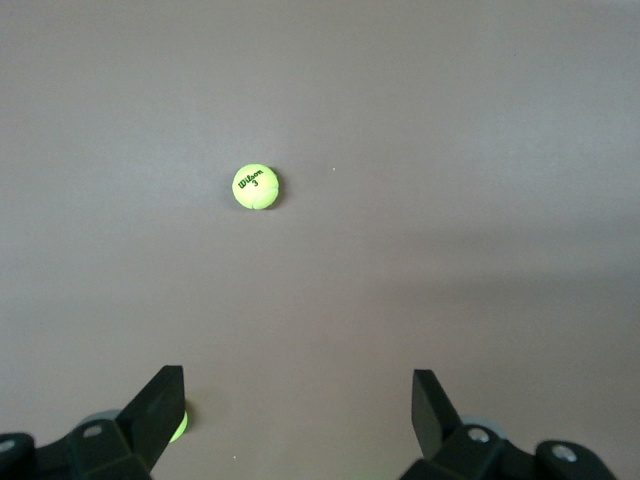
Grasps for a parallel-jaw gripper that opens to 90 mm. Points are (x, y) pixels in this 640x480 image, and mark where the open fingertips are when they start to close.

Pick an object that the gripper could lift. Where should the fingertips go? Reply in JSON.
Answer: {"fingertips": [[254, 215], [260, 158]]}

